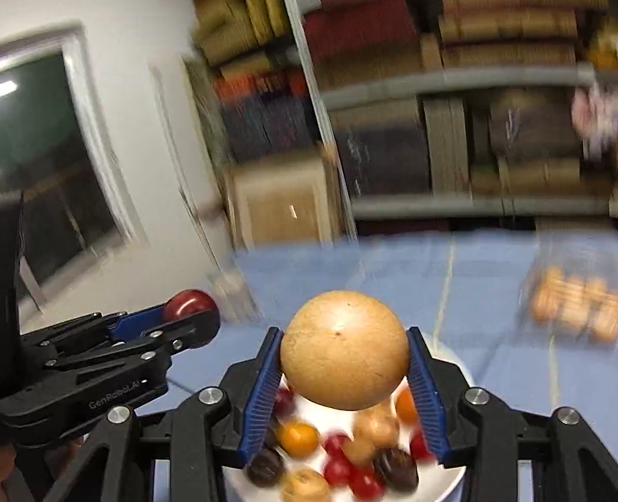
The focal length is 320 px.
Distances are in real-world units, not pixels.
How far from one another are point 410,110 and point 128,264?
138.4 centimetres

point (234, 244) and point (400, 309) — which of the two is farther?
point (234, 244)

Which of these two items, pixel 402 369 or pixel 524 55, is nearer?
pixel 402 369

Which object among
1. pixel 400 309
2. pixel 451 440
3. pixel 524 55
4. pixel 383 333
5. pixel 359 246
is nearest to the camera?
pixel 451 440

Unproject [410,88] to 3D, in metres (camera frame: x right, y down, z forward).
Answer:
(0.375, -0.629, 1.058)

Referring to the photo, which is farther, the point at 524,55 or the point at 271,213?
the point at 271,213

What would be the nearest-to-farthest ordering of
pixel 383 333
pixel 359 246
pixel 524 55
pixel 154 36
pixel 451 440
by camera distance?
1. pixel 451 440
2. pixel 383 333
3. pixel 359 246
4. pixel 524 55
5. pixel 154 36

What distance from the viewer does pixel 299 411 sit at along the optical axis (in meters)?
0.33

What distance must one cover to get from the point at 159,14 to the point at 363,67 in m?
1.17

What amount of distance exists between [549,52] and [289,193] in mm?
1263

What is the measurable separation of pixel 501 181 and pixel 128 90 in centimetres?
168.8

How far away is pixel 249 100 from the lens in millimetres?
1501

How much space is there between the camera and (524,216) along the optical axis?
42.27 inches

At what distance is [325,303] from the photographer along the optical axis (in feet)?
0.36

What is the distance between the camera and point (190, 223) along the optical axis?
1.55 metres

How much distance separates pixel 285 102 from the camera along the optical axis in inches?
55.94

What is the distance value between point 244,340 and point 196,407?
0.43 m

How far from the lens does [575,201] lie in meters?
0.90

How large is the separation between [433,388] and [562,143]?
50.20 inches

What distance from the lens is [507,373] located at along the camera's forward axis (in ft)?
0.94

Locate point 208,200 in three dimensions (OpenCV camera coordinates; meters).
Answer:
(-0.542, -0.267, 1.629)

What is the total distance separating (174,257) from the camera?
1482 mm

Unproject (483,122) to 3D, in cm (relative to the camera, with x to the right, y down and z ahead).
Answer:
(69.5, -53.3, 107.5)
